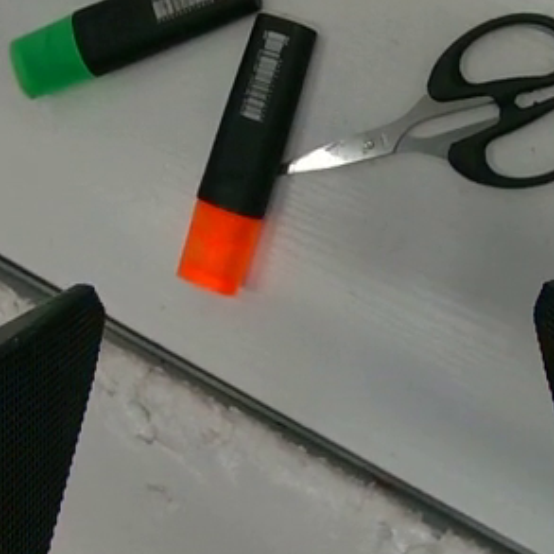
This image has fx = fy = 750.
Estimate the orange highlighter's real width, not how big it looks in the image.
2.5 cm

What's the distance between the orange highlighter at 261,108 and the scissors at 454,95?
6.9 cm

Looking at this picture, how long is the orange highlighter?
10.4 cm

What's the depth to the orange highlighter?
27.0 cm

